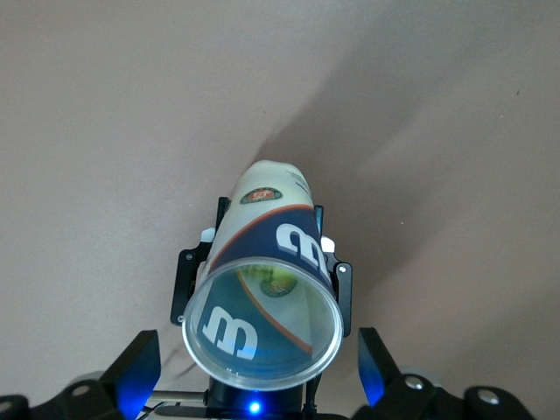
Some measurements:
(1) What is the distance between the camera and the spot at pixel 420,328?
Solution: 42.1 centimeters
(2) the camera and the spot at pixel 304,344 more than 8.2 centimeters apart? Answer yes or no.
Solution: yes
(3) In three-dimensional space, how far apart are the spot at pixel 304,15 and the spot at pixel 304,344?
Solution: 26.0 centimeters
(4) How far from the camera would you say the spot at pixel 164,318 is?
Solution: 41.4 centimeters
